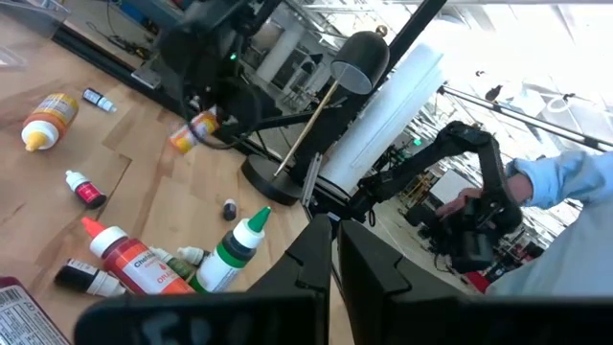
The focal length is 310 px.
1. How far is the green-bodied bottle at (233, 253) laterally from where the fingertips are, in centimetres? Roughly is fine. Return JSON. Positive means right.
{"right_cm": -7}
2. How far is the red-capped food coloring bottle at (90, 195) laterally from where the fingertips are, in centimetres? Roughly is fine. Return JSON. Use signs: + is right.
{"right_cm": -19}
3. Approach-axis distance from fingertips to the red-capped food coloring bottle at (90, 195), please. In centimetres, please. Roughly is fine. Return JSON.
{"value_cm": 13}
